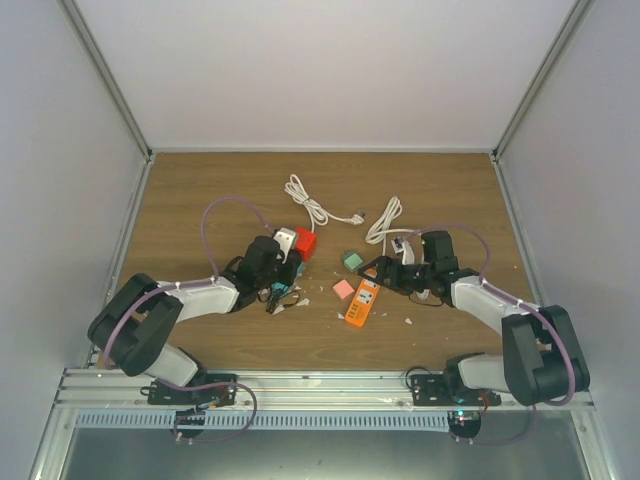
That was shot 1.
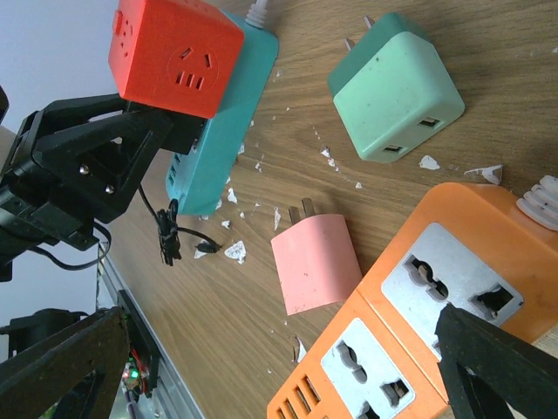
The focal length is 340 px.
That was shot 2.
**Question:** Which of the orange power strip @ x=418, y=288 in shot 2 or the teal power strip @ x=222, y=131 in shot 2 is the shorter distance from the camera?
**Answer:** orange power strip

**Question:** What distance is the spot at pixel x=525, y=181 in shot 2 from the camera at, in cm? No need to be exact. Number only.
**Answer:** 12

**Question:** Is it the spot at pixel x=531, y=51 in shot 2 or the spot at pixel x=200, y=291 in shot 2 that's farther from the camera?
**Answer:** spot at pixel x=200, y=291 in shot 2

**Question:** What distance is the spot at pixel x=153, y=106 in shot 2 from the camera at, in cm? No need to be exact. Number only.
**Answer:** 22

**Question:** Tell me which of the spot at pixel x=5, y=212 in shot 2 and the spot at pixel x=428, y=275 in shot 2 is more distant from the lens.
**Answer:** spot at pixel x=5, y=212 in shot 2

